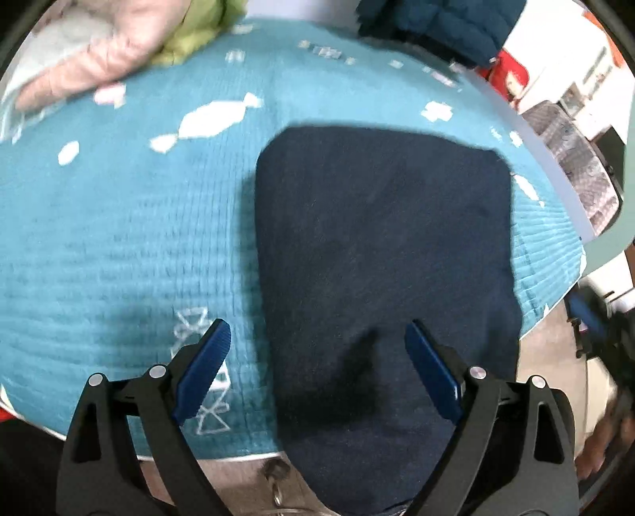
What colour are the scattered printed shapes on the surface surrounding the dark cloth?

Mostly white

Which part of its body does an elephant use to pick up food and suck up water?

An elephant uses its trunk.

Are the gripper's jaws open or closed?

The gripper's jaws are open.

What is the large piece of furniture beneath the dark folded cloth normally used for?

Sleeping

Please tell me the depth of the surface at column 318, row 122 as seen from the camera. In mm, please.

302

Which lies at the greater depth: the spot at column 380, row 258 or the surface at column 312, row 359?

spot at column 380, row 258

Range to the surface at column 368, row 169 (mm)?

186

